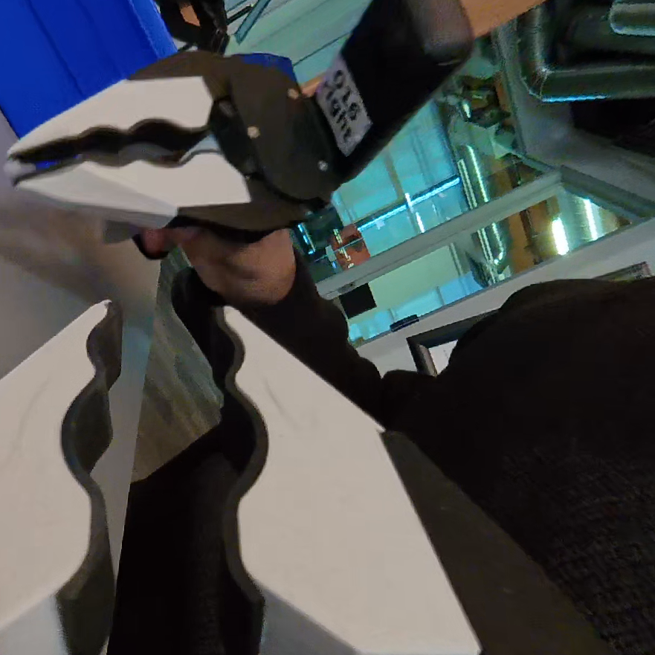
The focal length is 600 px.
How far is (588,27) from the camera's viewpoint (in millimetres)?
3608

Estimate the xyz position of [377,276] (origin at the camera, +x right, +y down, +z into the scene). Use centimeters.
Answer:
(30.1, -34.4, 471.3)

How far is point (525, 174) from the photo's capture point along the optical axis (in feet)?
15.972

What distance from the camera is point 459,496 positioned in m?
0.089

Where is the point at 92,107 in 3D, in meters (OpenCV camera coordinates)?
(-0.096, -0.089, 0.234)

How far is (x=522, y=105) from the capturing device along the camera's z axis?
4228 millimetres

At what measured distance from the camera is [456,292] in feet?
17.411

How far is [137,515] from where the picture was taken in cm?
29.6

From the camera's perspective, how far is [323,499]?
3.29 inches

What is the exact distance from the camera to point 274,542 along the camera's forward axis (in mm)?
75

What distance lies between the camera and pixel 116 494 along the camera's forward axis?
10.81 inches

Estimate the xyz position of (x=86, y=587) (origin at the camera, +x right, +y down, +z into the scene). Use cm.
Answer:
(-2.8, 3.1, 6.4)

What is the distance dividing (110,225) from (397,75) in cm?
13.6
